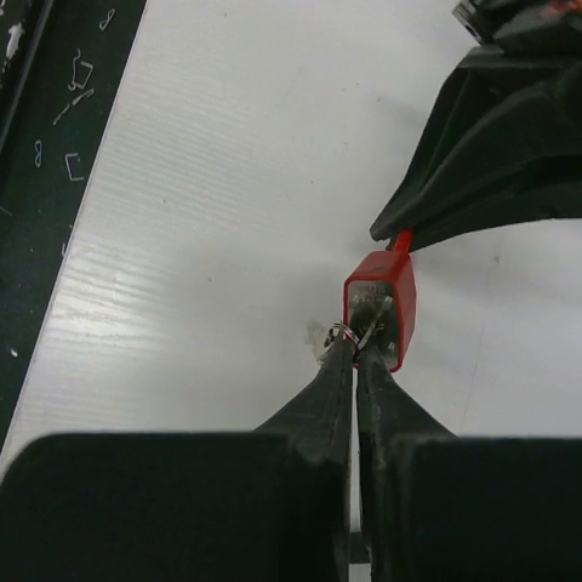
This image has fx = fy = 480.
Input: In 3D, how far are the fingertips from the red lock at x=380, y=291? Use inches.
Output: 0.8 in.
